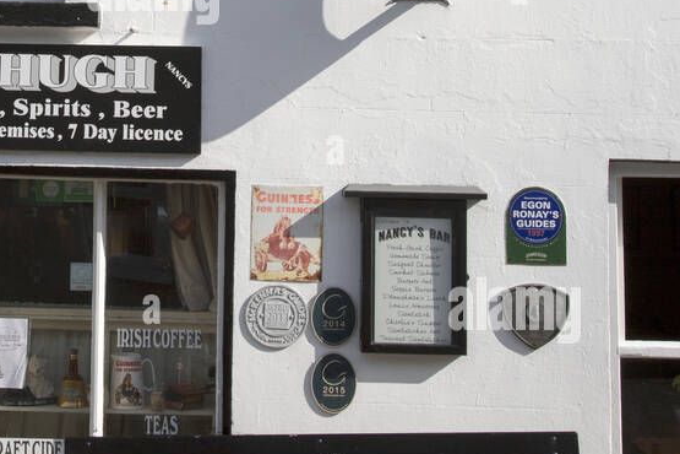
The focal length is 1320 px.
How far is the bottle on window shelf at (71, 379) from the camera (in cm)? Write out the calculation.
Opposite edges: (72, 348), (72, 409)
Physical size ≈ 32.6 cm
Size in pixels = 409 − 348 = 61 px
Depth = focal length × physical size ÷ size in pixels = 1320 × 32.6 ÷ 61 = 705.4 cm
